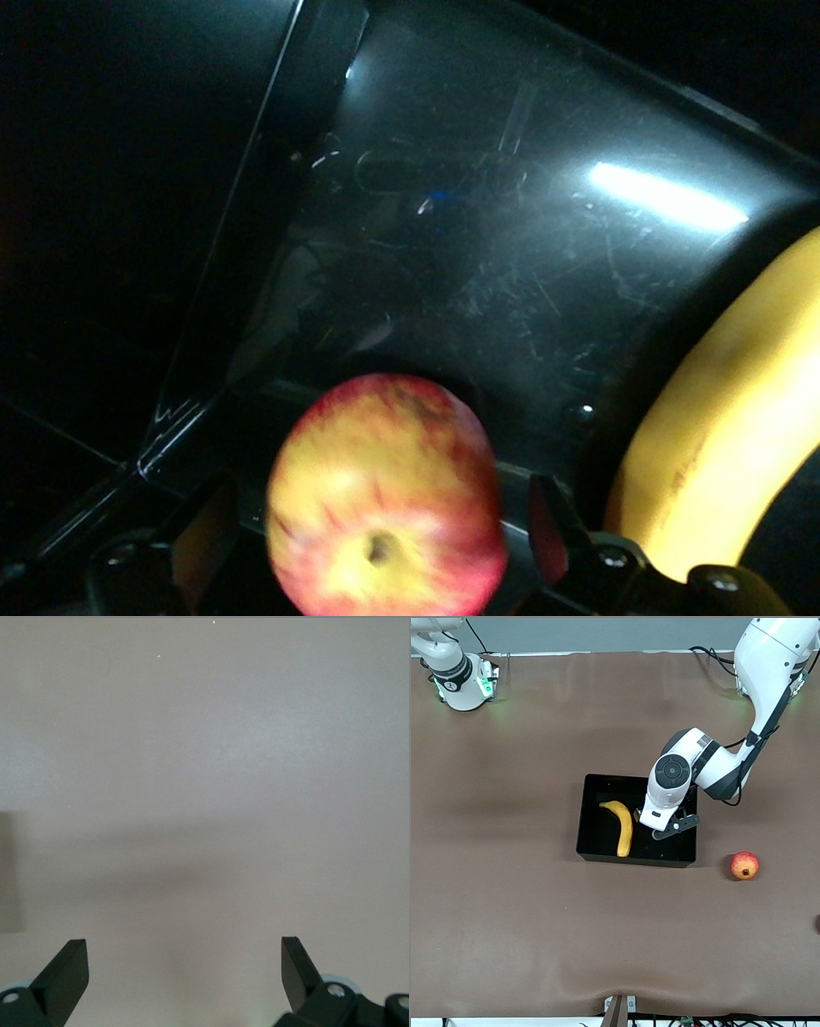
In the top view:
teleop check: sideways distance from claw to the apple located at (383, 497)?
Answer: 0.2 cm to the right, approximately.
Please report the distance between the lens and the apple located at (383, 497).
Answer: Somewhere near 13.2 cm.
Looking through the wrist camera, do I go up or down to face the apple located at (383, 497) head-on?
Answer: Up, toward the apple located at (383, 497).
